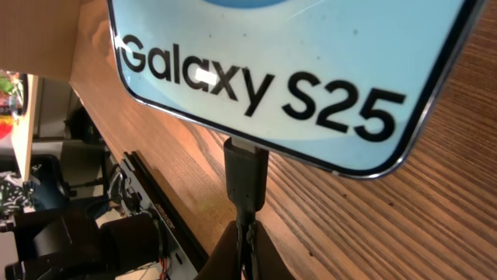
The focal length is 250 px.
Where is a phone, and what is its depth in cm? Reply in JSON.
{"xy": [309, 76], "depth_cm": 4.2}
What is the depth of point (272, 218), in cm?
23.8
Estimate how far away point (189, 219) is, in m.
0.324
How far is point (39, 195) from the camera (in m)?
1.828
